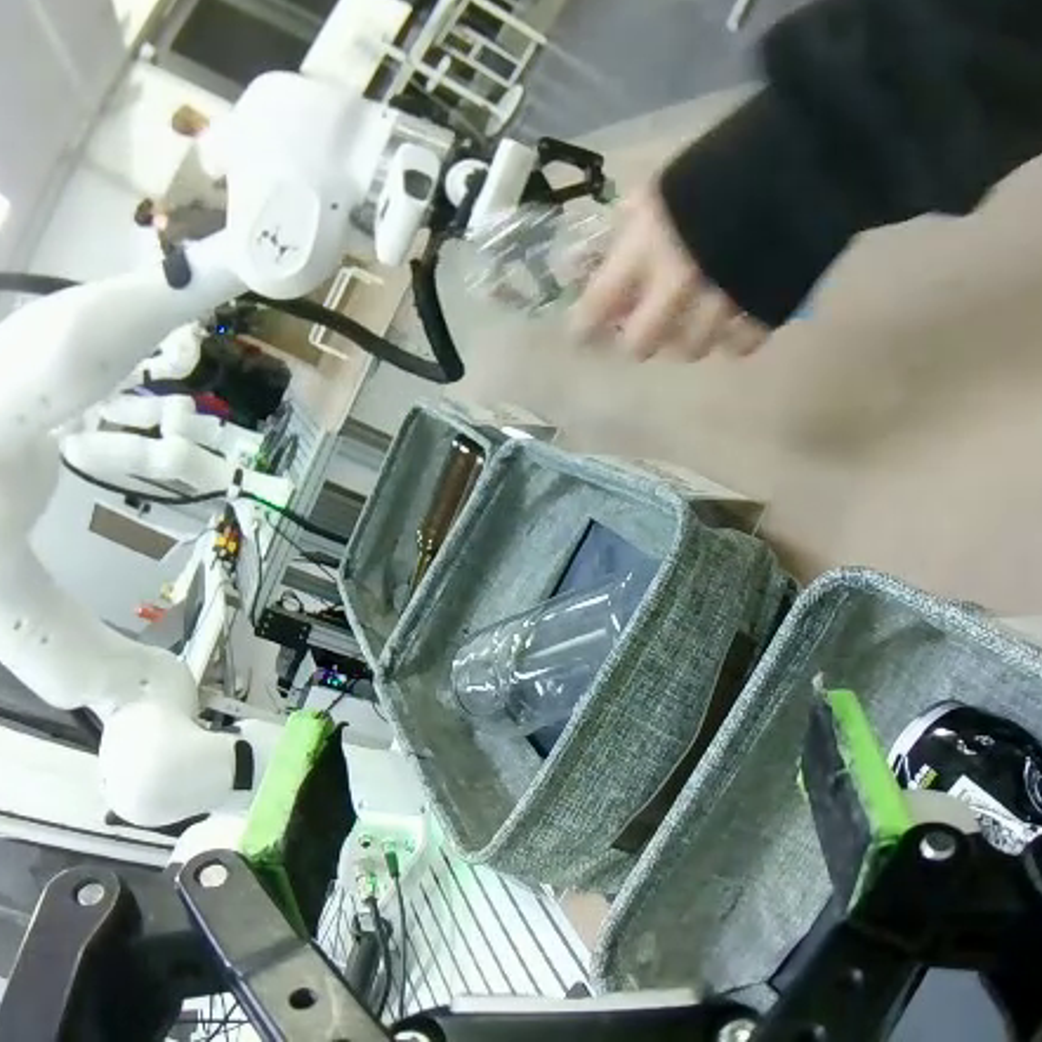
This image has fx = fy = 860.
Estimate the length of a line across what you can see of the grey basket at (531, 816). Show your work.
Real size ≈ 22.6 cm
Edge pixels: (453, 843), (665, 486)
Size in the image = √((665 - 453)² + (843 - 486)²) = 415 px
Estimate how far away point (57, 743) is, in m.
3.812
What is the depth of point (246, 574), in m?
2.511
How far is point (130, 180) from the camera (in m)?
4.532
